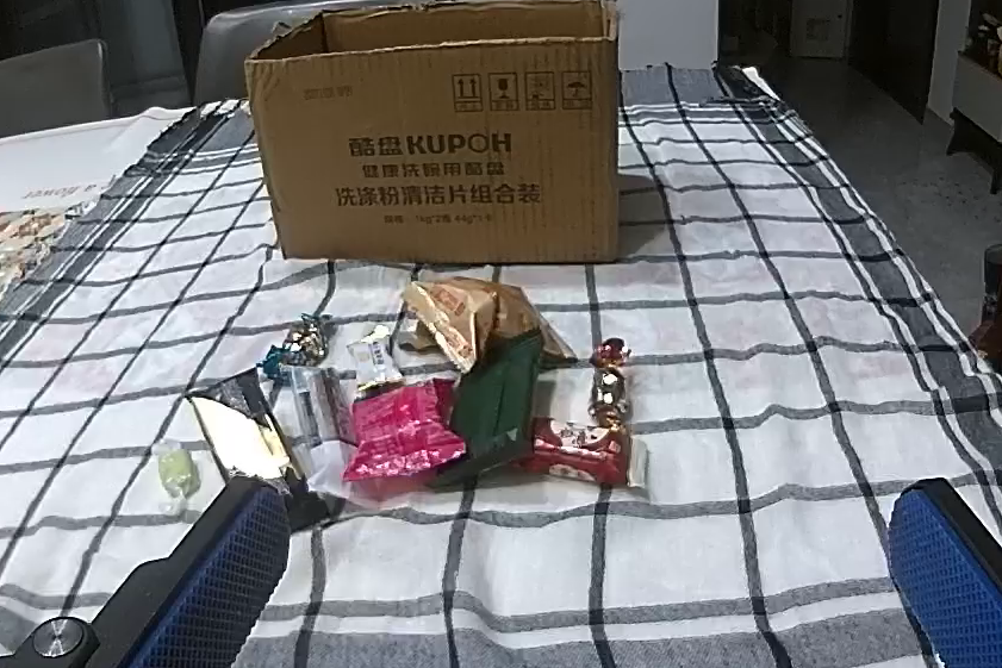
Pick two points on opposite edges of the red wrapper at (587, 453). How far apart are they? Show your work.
True size: about 4.3 cm
Opposite edges: (533, 443), (630, 461)
Apparent size = sqrt((630 - 533)^2 + (461 - 443)^2) = 99 px
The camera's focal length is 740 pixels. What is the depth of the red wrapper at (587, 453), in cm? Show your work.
Depth = focal length * true size / apparent size = 740 * 4.3 / 99 = 32.1 cm
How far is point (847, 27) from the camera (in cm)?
344.6
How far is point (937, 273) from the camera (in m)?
1.771
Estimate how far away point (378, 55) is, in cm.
40.3
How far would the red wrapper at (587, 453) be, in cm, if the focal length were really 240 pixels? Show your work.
Depth = focal length * true size / apparent size = 240 * 4.3 / 99 = 10.4 cm
